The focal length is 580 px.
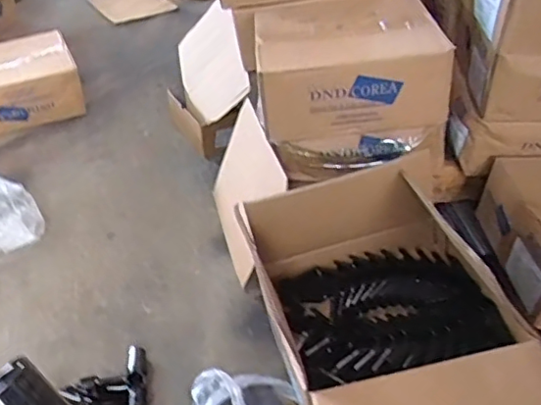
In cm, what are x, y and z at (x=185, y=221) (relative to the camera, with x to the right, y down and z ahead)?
(-19.5, 4.3, 131.8)

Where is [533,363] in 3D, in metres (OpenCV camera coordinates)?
(0.320, 0.196, 0.729)

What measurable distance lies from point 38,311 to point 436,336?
0.716 meters

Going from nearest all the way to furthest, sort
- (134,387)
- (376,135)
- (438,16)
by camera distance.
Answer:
(134,387) → (376,135) → (438,16)

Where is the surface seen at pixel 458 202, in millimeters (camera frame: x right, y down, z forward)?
(373, -1, 1170)

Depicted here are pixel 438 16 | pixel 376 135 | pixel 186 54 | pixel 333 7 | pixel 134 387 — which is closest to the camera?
pixel 134 387

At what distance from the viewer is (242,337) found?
1.048m

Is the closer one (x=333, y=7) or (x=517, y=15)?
(x=517, y=15)

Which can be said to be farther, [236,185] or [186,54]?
[186,54]

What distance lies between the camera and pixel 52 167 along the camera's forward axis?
4.774 feet

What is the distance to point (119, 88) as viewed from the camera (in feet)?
5.857

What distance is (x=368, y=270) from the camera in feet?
3.166

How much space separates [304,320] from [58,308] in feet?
1.624

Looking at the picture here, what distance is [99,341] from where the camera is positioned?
1.029 metres

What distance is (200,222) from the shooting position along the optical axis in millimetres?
1310

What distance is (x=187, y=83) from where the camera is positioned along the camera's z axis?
1555 millimetres

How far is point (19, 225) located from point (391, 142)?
2.632 ft

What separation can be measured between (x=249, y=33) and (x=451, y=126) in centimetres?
46.7

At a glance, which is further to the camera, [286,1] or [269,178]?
[286,1]

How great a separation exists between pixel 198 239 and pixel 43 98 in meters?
0.673

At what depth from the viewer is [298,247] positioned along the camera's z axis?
97.9 centimetres

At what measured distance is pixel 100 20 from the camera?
2.237 m

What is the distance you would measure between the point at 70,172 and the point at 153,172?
213 millimetres
